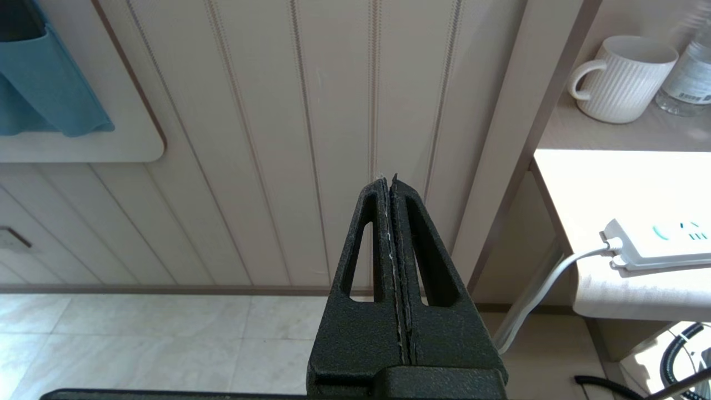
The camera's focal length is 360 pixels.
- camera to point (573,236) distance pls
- Roughly 413 mm.
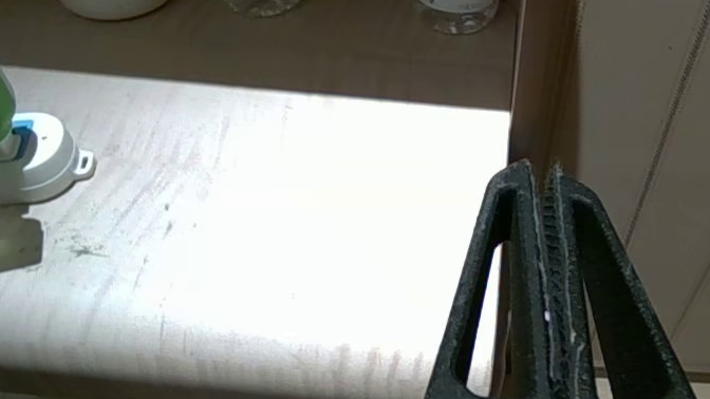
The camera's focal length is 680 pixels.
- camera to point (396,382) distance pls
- Roughly 376 mm.
